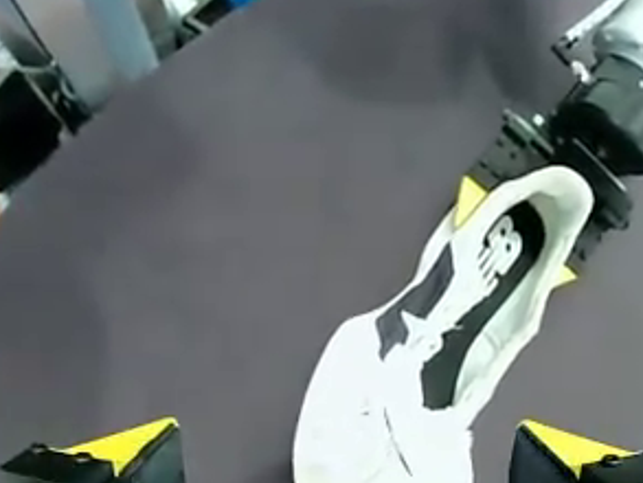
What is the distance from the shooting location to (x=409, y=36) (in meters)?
0.424

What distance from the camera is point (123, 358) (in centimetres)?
33.5

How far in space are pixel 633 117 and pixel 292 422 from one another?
0.319 metres

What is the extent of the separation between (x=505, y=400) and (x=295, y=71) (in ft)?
1.121

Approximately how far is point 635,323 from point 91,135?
541 mm

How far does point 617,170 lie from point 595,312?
5.97 inches

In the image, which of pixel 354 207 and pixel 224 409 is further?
pixel 354 207

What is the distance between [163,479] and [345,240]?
0.925ft

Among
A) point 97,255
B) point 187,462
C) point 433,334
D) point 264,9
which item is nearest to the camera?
point 433,334

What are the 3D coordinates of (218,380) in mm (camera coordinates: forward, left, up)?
(336, 80, -105)

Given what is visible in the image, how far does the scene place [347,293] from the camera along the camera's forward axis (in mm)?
358

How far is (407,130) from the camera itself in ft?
1.301

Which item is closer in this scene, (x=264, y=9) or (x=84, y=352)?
(x=84, y=352)

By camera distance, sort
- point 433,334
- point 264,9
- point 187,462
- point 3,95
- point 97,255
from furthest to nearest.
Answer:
point 3,95
point 264,9
point 97,255
point 187,462
point 433,334

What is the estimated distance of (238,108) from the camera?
393 mm

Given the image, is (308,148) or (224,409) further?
(308,148)

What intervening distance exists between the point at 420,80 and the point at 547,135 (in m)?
0.142

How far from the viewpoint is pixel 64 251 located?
352 mm

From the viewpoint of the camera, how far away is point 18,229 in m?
0.354

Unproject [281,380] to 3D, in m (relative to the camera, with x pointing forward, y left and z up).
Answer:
(0.339, 0.031, -0.105)

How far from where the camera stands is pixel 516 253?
333 millimetres

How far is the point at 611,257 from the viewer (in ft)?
1.245

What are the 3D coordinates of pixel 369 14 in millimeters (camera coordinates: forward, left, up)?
(428, -46, 231)
